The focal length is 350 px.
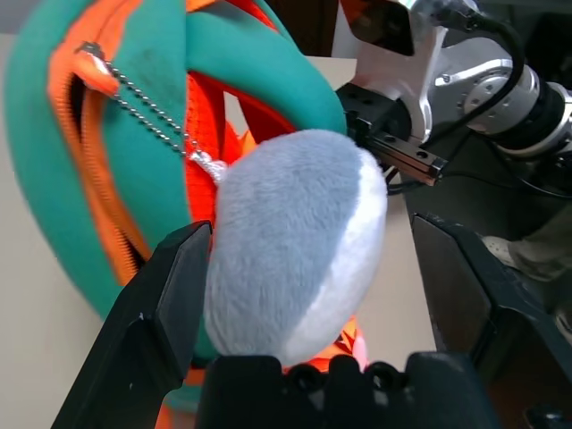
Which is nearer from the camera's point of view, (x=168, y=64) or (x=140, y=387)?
(x=140, y=387)

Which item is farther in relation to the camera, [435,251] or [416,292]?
[416,292]

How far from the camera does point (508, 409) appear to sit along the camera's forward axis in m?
0.072

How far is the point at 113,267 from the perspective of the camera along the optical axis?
0.485 ft

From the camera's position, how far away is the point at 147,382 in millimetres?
81

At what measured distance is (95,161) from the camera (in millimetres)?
134

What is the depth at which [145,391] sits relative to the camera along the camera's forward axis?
0.080 meters

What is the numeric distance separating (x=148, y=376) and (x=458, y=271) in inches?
3.11

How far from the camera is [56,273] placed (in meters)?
0.315

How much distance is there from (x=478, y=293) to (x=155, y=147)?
0.386 feet

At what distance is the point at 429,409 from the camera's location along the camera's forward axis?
54 millimetres

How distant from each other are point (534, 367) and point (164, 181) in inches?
4.97

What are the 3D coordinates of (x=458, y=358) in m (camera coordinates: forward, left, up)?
(0.063, -0.031, -0.025)

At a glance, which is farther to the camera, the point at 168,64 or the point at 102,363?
the point at 168,64

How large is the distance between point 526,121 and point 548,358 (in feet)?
1.099

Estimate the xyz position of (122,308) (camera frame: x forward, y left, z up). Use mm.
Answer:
(80, 37, -21)

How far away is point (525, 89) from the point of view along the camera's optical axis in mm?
303

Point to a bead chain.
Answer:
(153, 105)
